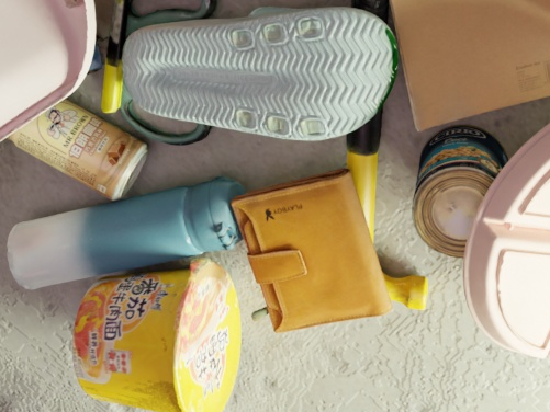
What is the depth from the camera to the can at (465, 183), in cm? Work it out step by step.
Opposite edges: (484, 129), (430, 248)
Physical span parallel to the image plane ≈ 10.4 cm
Apparent span = √((484 - 430)² + (248 - 129)²) = 131 px
Focal length ≈ 1010 px
Distance from the camera = focal length × physical span / apparent span = 1010 × 10.4 / 131 = 80.2 cm
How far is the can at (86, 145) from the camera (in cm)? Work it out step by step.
Opposite edges: (32, 119), (137, 177)
Physical span parallel to the image plane ≈ 10.6 cm
Apparent span = √((137 - 32)² + (177 - 119)²) = 120 px
Distance from the camera = focal length × physical span / apparent span = 1010 × 10.6 / 120 = 89.2 cm
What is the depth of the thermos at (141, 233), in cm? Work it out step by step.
Opposite edges: (7, 262), (232, 211)
Physical span parallel to the image plane ≈ 20.7 cm
Apparent span = √((232 - 7)² + (262 - 211)²) = 231 px
Distance from the camera = focal length × physical span / apparent span = 1010 × 20.7 / 231 = 90.5 cm
